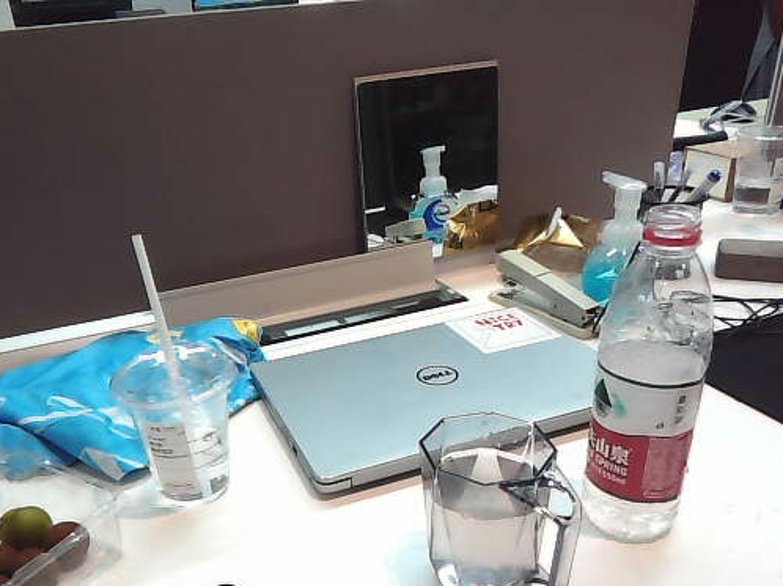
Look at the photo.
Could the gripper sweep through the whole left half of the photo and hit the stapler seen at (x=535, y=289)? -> no
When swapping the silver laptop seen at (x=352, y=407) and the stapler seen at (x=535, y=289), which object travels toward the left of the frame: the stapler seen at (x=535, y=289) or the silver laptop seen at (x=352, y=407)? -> the stapler
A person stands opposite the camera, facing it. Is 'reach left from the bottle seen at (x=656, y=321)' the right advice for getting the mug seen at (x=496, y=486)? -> no
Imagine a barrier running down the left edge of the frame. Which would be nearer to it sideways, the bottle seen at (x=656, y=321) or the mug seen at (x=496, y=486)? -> the mug
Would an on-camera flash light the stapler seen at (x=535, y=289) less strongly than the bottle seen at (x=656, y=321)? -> yes
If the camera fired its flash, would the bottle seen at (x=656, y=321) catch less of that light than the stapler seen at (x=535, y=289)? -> no
